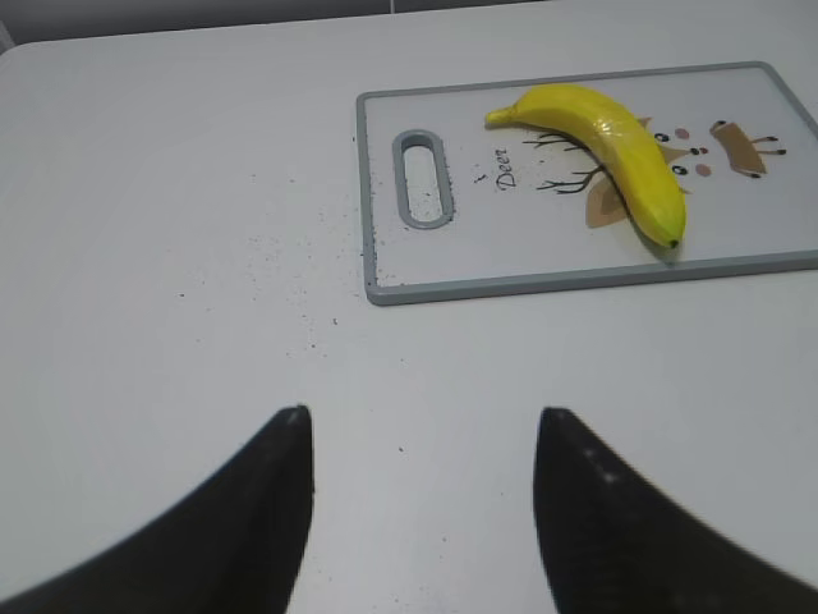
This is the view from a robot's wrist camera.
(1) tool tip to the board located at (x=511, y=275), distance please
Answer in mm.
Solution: Approx. 308 mm
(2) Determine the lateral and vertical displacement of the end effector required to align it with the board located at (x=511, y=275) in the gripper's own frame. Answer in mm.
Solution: Right: 63 mm and down: 66 mm
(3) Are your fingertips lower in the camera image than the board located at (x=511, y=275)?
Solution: Yes
